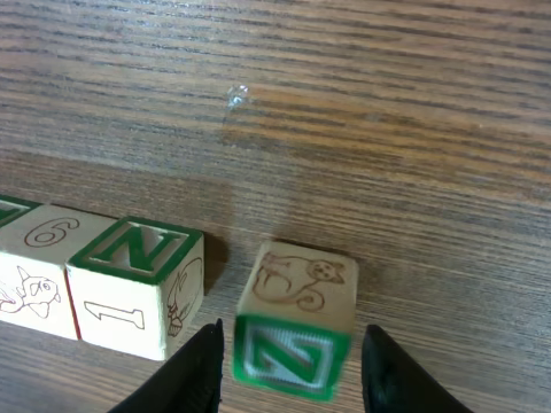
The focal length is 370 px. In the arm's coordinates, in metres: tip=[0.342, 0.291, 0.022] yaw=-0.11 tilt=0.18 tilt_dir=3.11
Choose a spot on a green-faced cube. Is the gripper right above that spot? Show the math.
Green-faced cube: pixel (294, 321)
Spot straight below the gripper: (291, 341)
Gap right in the image ≈ 0.000 m
Gap up in the image ≈ 0.006 m
Image right, in the arm's axes = (cos(yaw), sin(yaw)) = (cos(-0.11), sin(-0.11)) = (0.994, -0.110)
Image up, in the arm's axes = (-sin(yaw), cos(yaw)) = (0.110, 0.994)
Move = gap right × image right + gap up × image up = 0.000 × (0.994, -0.110) + 0.006 × (0.110, 0.994) = (0.001, 0.006) m
Goal = tip + move = (0.342, 0.291) + (0.001, 0.006) = (0.343, 0.297) m
Distance to move = √(0.001² + 0.006²) = 0.006 m
Lined up (within 0.02 m)? 0.006 < 0.02, so yes
